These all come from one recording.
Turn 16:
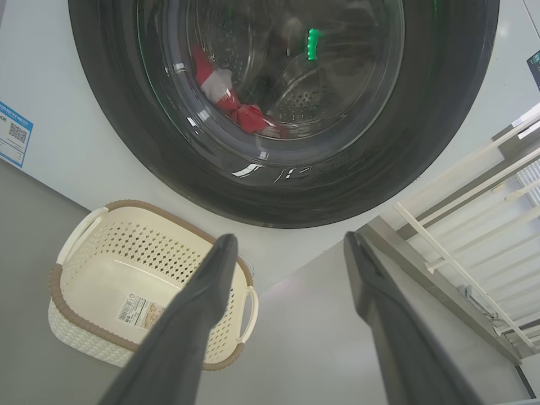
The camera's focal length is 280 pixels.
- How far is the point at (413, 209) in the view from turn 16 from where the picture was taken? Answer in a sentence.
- The depth is 156.3 centimetres.
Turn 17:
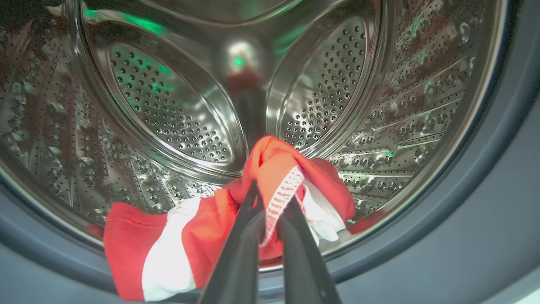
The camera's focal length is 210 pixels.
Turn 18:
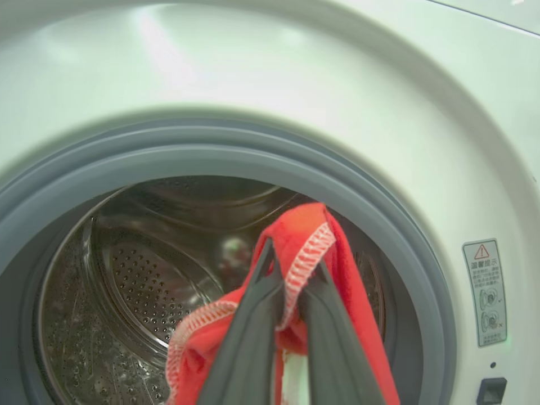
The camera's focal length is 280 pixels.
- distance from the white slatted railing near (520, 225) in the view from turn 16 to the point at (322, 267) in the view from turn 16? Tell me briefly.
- About 131.8 centimetres, straight-line.
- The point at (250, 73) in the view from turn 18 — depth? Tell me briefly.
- 13.4 centimetres, roughly.
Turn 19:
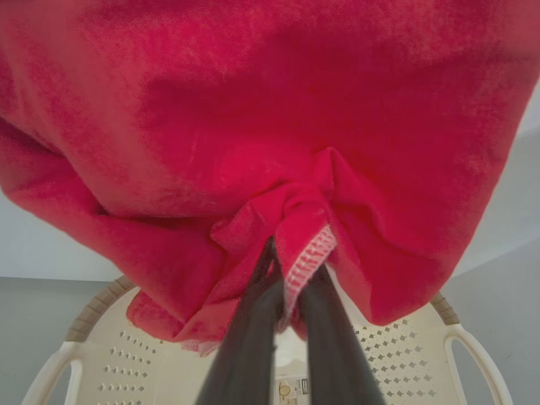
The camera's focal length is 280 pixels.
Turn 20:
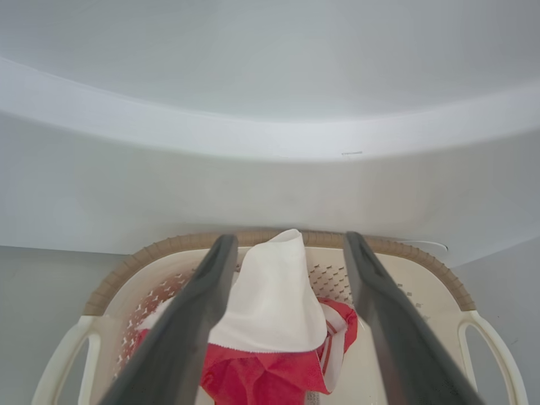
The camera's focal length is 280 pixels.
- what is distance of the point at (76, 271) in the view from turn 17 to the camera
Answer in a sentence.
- Its depth is about 14.3 centimetres.
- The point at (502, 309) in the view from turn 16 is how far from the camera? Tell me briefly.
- Somewhere near 179.7 centimetres.
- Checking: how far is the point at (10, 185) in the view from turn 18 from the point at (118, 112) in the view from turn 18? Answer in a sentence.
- They're about 6.8 centimetres apart.
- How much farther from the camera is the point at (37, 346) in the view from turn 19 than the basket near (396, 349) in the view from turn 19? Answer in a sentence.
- The point at (37, 346) in the view from turn 19 is farther by 7.2 centimetres.
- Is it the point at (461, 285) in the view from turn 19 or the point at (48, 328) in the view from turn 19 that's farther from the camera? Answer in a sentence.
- The point at (461, 285) in the view from turn 19 is the farther one.
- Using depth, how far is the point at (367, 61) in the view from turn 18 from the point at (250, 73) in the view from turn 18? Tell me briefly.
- Somewhere around 5.9 centimetres.
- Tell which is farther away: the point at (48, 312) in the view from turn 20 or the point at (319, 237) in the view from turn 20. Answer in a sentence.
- That's the point at (48, 312) in the view from turn 20.
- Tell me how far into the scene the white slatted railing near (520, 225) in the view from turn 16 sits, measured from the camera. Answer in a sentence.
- The camera is 143.0 centimetres from the white slatted railing near (520, 225) in the view from turn 16.
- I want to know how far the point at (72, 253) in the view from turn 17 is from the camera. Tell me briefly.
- About 14.8 centimetres.
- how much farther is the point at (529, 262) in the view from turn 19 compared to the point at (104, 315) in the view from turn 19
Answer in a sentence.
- The point at (529, 262) in the view from turn 19 is 24.7 centimetres farther back.
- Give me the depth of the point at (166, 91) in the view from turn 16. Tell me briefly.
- Close to 36.9 centimetres.
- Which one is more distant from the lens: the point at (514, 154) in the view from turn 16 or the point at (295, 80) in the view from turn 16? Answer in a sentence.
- The more distant is the point at (514, 154) in the view from turn 16.
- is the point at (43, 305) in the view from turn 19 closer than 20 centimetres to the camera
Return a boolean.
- false
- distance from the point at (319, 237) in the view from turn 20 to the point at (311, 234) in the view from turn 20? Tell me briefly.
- Looks like 0.7 centimetres.
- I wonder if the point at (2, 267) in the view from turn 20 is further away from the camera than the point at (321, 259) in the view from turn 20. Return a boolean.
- true
